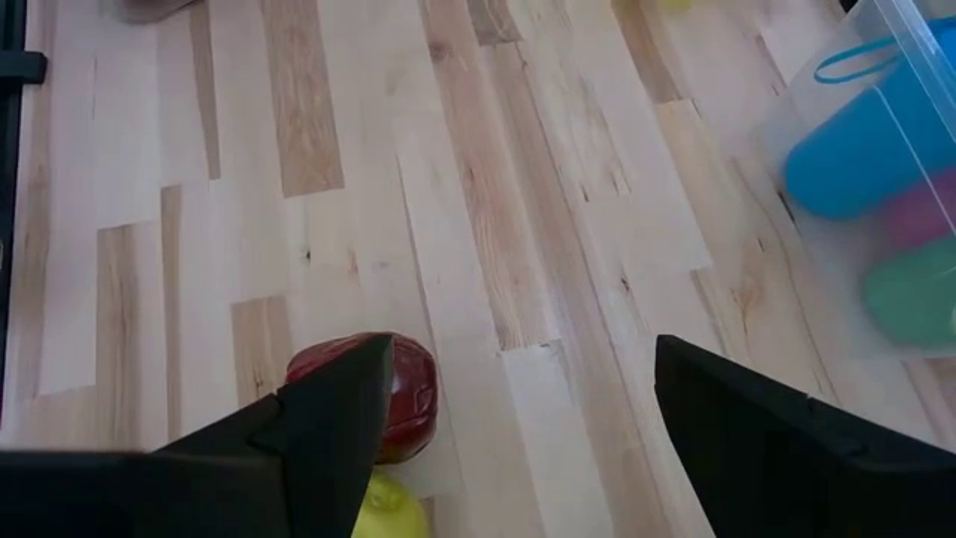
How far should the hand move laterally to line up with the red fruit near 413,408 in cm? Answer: left 4.6 cm
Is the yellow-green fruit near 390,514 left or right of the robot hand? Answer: left
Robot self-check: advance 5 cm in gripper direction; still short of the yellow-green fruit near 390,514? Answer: yep
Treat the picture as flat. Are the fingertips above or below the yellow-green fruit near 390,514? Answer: above
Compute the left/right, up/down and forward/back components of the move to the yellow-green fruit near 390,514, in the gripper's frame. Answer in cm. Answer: left 5.7 cm, down 15.2 cm, forward 9.6 cm
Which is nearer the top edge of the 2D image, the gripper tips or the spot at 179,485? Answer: the gripper tips
